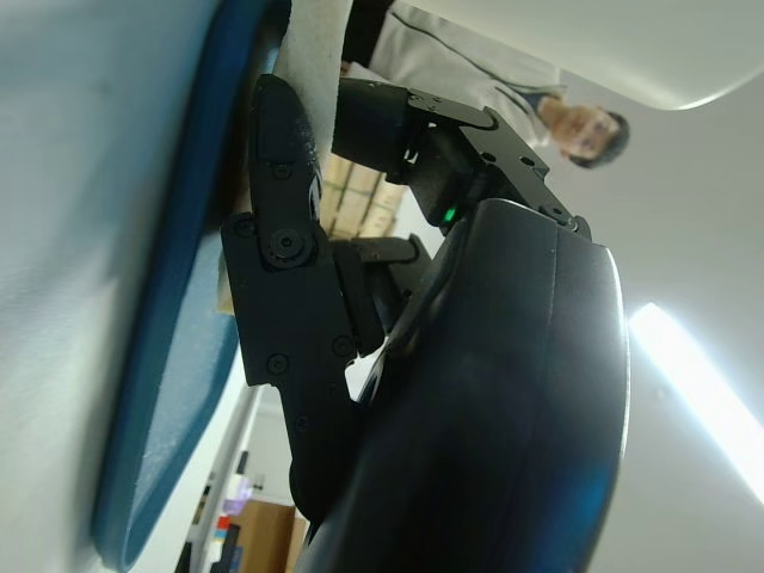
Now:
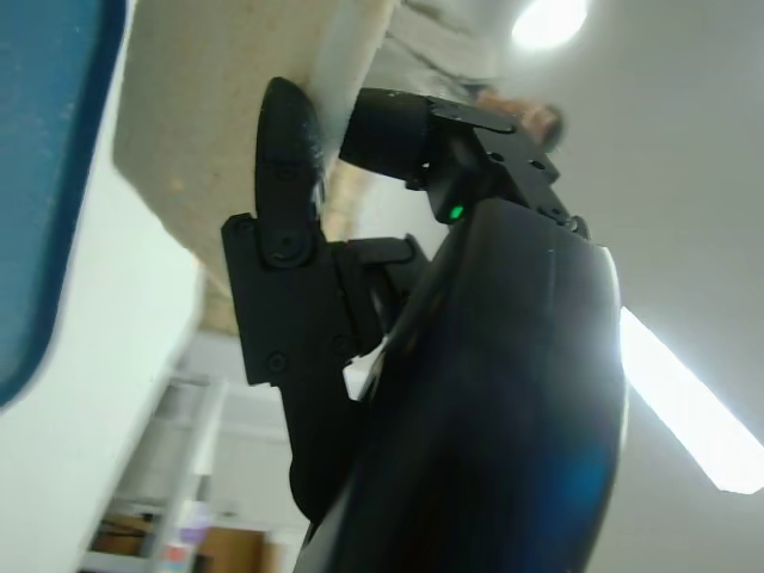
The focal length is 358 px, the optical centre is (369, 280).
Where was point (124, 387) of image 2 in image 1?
[235, 388]
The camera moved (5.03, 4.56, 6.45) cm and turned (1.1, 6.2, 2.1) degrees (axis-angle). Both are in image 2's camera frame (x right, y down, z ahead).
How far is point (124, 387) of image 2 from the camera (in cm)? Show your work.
Match in image 1: (235, 388)
Lens distortion: small
With the camera's turn undone = (235, 388) rotated by (-1.1, -6.2, -2.1) degrees = (192, 407)
Disparity in x = 192 - 124 = 68 px
Pixels from centre = 192 - 369 = -177 px
Depth = (focal length * move right - pixels from centre * move ahead) / disparity = (358 * 5.03 - (-177) * 6.45) / 68 = (1800.74 - (-1141.65)) / 68 = 2942.39 / 68 = 43.3 cm
